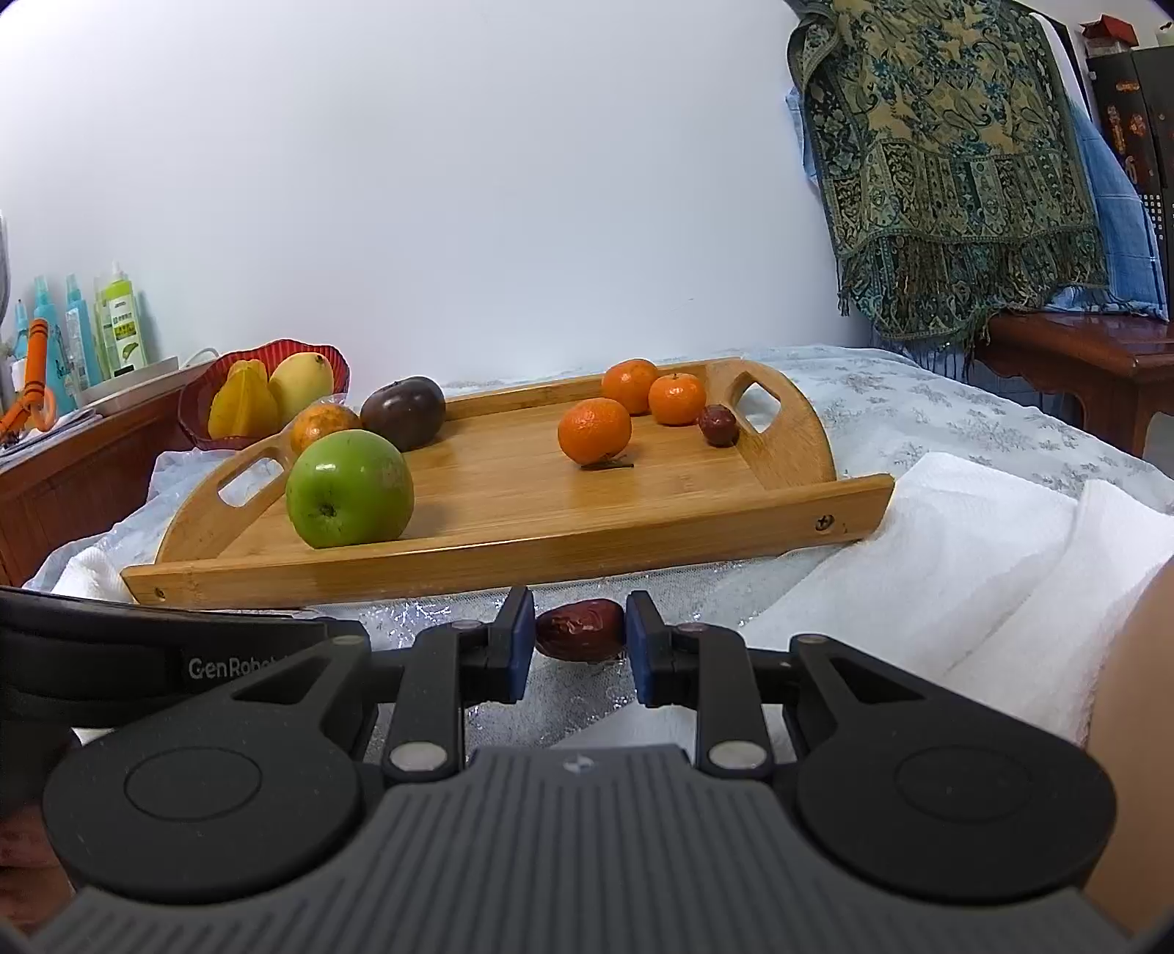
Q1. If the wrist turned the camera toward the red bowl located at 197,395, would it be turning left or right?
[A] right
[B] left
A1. B

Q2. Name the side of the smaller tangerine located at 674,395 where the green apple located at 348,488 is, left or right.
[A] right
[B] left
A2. B

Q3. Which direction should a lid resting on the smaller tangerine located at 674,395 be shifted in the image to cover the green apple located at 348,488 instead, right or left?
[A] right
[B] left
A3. B

